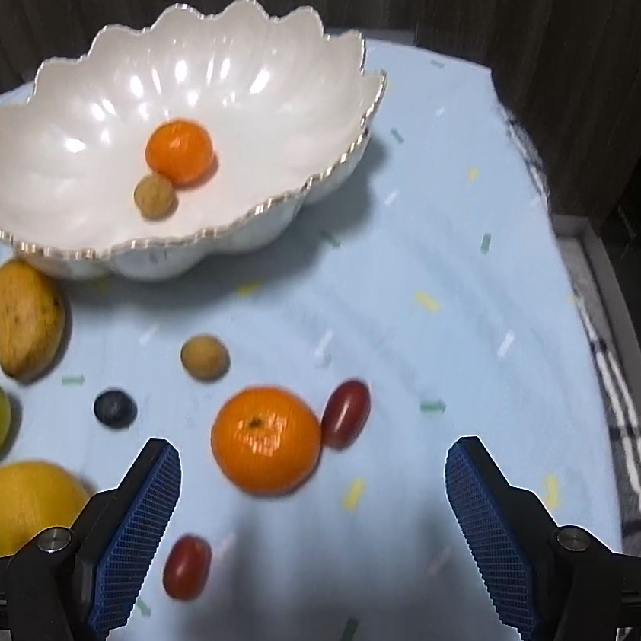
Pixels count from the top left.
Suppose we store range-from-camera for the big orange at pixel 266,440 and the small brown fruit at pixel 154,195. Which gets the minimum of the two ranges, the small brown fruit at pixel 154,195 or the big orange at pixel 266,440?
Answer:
The big orange
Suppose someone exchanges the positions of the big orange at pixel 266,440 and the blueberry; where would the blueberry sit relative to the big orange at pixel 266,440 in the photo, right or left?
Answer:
Right
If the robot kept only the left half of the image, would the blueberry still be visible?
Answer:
Yes
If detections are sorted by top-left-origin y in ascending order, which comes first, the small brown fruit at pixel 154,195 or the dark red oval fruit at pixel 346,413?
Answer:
The small brown fruit
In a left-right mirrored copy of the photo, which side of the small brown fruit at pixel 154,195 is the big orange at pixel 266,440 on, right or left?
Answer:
Left
